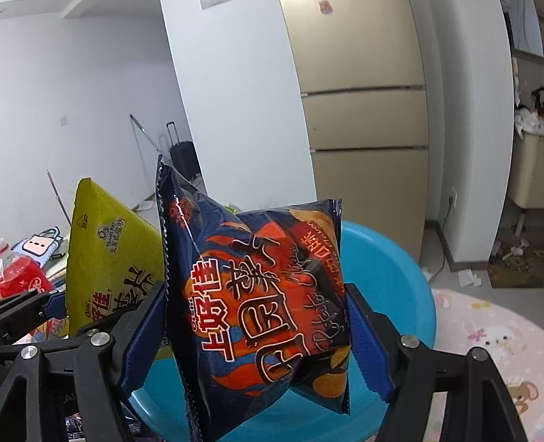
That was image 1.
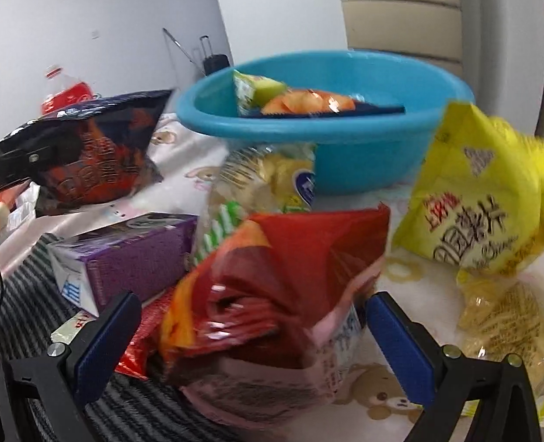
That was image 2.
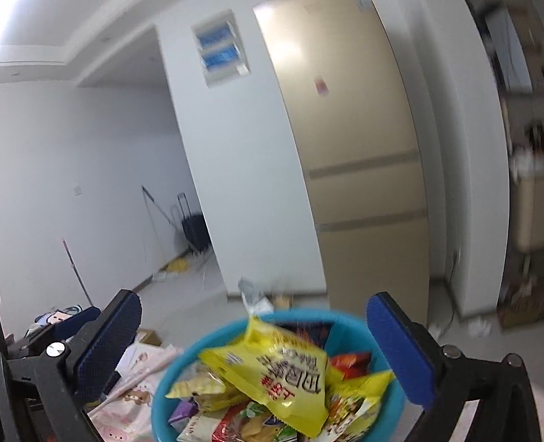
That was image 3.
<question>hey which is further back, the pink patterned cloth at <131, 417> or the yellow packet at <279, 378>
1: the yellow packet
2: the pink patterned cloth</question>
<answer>2: the pink patterned cloth</answer>
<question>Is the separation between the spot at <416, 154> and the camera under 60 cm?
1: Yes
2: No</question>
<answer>2: No</answer>
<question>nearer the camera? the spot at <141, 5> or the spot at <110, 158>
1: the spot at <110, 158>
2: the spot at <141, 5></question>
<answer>2: the spot at <141, 5></answer>
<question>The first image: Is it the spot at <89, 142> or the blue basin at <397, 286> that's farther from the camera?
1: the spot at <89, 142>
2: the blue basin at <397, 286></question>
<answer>1: the spot at <89, 142></answer>
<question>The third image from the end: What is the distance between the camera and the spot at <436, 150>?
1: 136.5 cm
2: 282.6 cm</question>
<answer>1: 136.5 cm</answer>
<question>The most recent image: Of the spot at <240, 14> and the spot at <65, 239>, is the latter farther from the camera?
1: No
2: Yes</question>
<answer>2: Yes</answer>
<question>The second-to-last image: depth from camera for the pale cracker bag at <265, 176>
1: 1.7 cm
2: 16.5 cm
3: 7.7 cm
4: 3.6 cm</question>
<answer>2: 16.5 cm</answer>
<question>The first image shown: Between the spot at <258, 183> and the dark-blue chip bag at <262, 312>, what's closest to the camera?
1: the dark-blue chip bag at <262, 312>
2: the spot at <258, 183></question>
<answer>1: the dark-blue chip bag at <262, 312></answer>
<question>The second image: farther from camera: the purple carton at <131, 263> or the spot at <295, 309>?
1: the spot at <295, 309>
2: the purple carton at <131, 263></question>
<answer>2: the purple carton at <131, 263></answer>
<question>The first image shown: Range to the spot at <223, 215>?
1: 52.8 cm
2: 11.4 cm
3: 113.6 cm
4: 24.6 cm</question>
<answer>2: 11.4 cm</answer>
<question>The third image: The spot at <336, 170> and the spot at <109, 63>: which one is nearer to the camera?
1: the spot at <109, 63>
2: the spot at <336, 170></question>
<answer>2: the spot at <336, 170></answer>
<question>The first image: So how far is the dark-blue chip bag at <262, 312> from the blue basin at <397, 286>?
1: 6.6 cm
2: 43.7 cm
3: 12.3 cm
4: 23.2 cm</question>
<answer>4: 23.2 cm</answer>
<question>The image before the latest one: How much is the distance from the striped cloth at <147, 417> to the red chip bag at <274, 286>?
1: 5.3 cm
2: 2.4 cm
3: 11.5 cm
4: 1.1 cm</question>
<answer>3: 11.5 cm</answer>
